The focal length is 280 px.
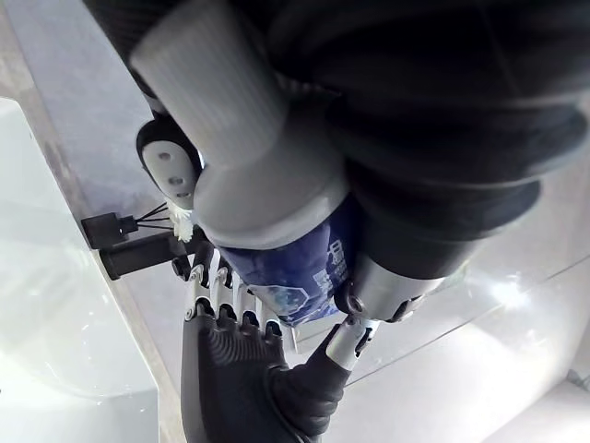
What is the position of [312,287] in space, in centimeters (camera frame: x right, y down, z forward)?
(0.3, 1.8, 8.7)

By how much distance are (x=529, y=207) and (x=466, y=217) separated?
0.052 feet

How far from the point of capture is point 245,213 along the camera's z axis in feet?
0.227

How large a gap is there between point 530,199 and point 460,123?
0.029m

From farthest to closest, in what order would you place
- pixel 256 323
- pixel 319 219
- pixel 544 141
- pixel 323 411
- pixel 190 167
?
pixel 256 323 > pixel 323 411 > pixel 190 167 > pixel 319 219 > pixel 544 141

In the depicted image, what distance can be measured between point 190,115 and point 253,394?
137 millimetres

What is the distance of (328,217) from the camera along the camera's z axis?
7.2 centimetres

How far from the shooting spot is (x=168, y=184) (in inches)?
4.01

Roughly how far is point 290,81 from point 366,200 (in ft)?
0.104

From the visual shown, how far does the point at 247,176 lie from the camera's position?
0.069m

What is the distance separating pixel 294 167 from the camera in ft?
0.217

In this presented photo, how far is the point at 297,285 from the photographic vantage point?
8.4 cm

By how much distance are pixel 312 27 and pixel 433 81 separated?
0.075 ft

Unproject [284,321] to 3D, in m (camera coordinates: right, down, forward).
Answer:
(-0.007, 0.036, 0.108)

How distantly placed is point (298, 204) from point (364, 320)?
0.292ft

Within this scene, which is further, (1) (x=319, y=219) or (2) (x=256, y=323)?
(2) (x=256, y=323)

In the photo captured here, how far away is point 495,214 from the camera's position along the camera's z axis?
6.0 cm

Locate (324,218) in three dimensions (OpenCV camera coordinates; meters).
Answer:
(0.005, -0.003, 0.070)

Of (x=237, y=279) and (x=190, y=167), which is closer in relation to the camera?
(x=190, y=167)

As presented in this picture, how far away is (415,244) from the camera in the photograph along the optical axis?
0.071 m

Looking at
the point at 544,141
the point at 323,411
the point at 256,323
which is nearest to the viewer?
the point at 544,141

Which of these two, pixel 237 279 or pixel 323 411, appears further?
pixel 237 279

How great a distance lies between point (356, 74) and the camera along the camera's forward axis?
0.167ft
